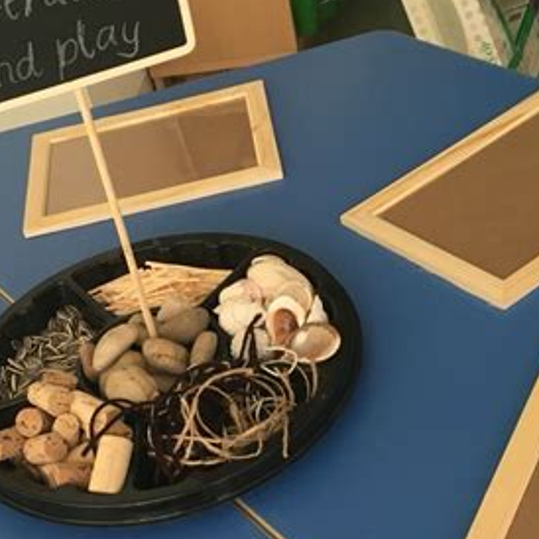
Operator: Tell me if the wooden dowel stick at (115, 209) would slide into a 2 centimeters opening without touching the sides. True or false?
Robot: True.
